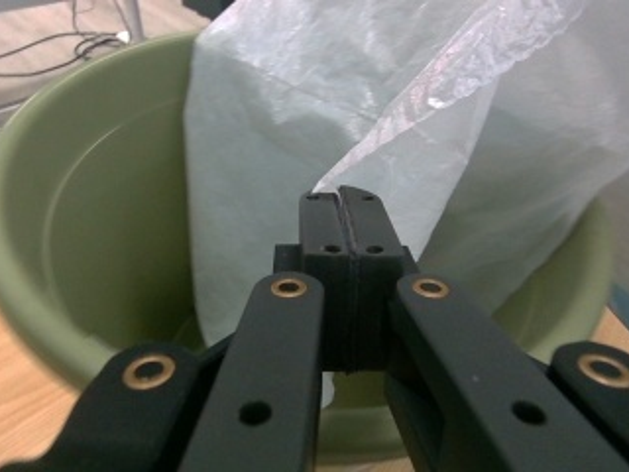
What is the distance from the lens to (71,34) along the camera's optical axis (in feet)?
6.43

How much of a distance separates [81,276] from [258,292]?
0.438 ft

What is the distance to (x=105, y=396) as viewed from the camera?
0.06 m

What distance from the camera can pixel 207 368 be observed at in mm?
65

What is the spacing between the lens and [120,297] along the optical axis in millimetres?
211

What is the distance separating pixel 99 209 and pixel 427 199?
0.15m

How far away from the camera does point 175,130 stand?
22.5 centimetres

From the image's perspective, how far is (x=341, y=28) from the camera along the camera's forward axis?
6.78 inches

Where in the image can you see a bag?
[443,126]

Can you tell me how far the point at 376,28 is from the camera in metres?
0.17

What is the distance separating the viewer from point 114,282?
0.21m

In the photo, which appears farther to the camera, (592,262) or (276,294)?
(592,262)

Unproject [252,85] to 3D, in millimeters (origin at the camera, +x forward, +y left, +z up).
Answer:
(178, 26, 63)

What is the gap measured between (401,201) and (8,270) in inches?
4.29

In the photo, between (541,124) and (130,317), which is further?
(130,317)

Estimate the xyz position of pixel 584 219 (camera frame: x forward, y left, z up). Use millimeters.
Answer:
(165, -105, 7)

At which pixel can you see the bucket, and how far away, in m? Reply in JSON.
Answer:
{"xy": [79, 185], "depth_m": 0.181}

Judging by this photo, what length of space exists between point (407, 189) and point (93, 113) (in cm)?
14.2

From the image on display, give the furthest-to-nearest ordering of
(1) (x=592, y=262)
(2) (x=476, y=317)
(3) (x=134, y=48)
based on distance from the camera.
(3) (x=134, y=48), (1) (x=592, y=262), (2) (x=476, y=317)
